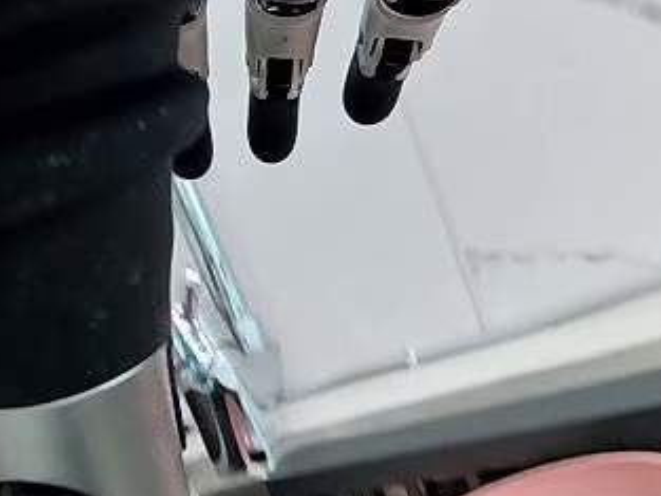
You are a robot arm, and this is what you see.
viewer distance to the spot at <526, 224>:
44 cm.
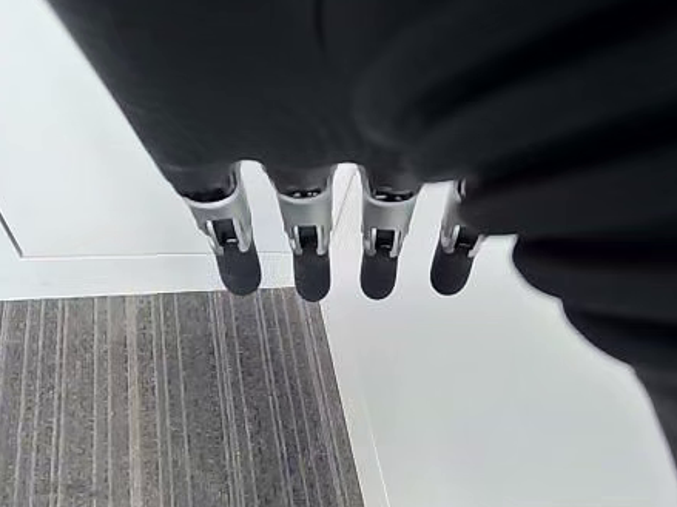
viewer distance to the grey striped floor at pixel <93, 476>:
54 cm.
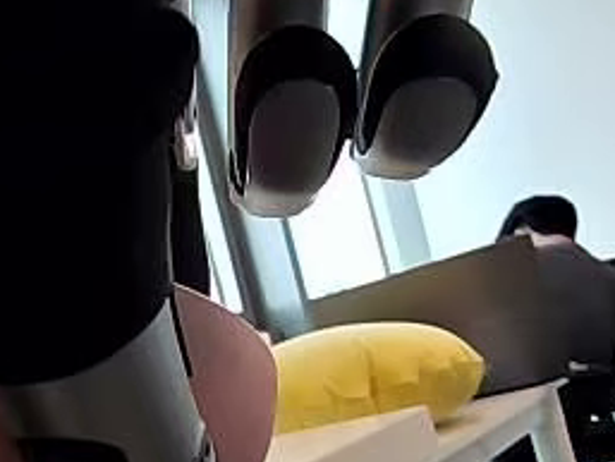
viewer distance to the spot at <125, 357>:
6 cm.
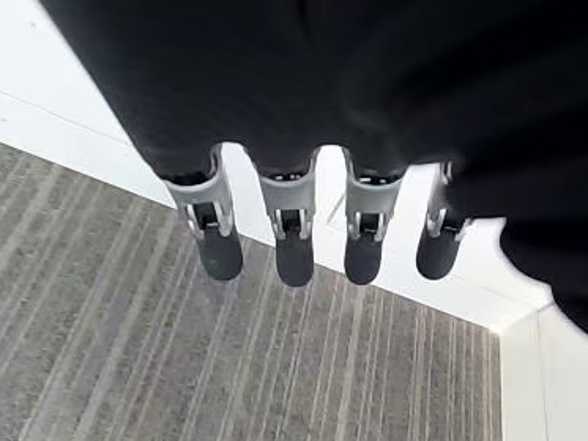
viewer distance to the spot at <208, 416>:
59 cm.
